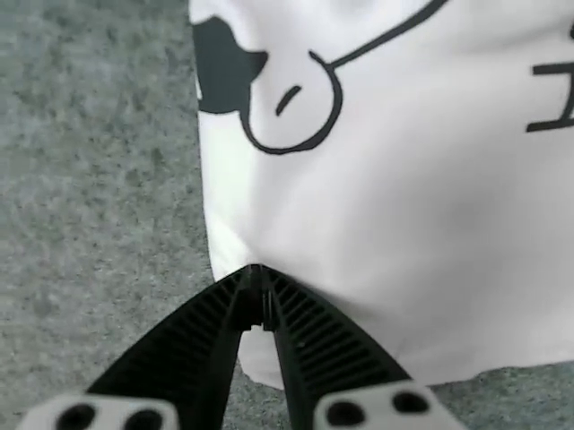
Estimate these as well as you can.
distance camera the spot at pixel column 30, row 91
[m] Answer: Roughly 0.122m.
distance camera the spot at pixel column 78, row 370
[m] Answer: Roughly 0.171m.
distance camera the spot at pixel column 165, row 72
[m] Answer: Roughly 0.118m.
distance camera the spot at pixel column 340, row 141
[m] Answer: Roughly 0.112m.
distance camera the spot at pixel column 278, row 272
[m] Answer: Roughly 0.129m.
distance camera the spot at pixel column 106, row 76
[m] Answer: Roughly 0.119m.
